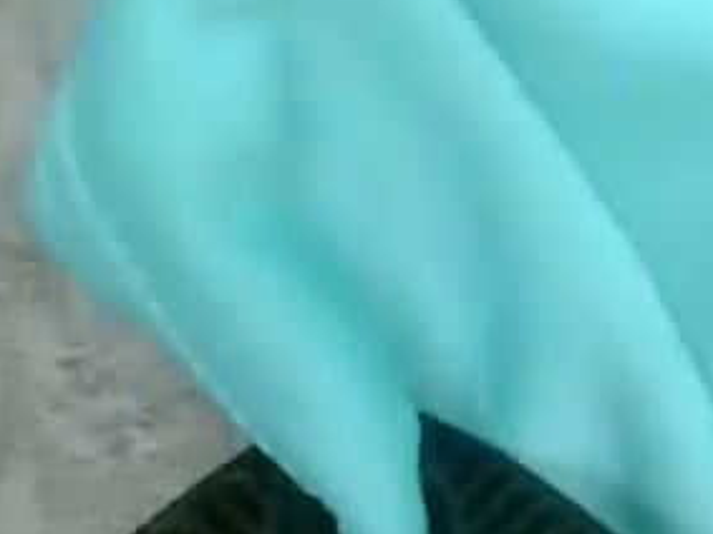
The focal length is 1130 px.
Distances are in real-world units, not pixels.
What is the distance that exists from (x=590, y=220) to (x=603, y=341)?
0.043 feet

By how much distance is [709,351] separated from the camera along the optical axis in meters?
0.123

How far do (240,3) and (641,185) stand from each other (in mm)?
45

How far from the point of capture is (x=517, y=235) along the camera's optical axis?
0.118 metres

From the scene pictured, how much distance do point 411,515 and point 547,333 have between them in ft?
0.079

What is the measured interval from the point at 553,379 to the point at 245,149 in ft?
0.134

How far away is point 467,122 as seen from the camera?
0.378 feet

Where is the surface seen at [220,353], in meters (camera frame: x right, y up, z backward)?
(-0.014, -0.009, -0.119)

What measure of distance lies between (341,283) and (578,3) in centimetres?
3.8

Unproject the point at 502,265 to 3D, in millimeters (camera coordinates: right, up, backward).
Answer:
(15, 0, -120)

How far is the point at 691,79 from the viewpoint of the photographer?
0.366 feet

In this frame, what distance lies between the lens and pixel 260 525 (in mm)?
111

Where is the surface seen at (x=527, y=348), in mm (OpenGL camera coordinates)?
(19, -9, -122)

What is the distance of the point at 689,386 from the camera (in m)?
0.121

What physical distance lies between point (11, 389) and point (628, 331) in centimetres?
6.7

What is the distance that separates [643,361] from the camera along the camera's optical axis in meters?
0.120

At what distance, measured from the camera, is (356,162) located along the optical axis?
0.388ft

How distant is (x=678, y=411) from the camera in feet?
0.396
